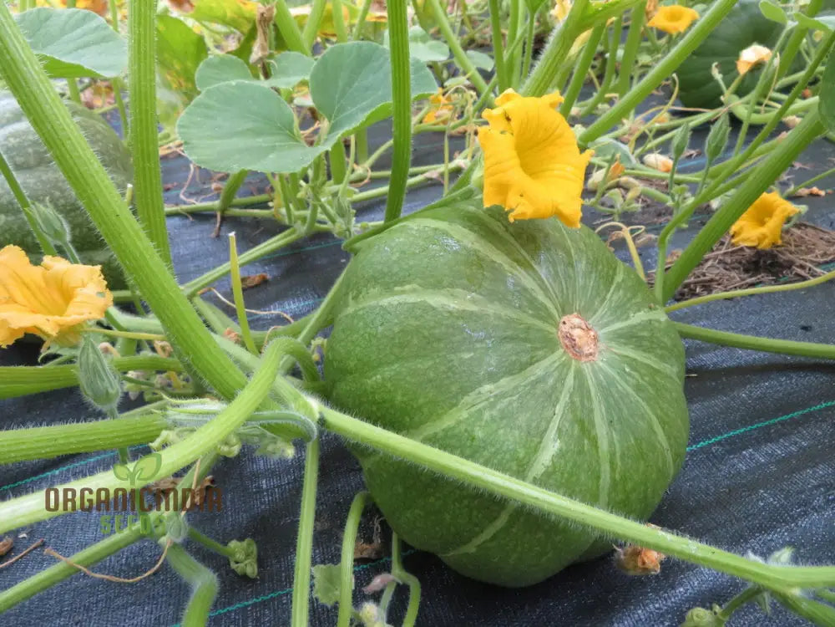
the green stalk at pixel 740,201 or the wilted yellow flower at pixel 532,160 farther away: the green stalk
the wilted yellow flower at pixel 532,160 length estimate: 9.0 cm
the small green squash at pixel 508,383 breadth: 24.8 cm
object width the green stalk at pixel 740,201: 1.5 cm
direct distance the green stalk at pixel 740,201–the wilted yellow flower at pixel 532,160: 20.8 cm
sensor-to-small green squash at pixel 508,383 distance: 51.5 cm
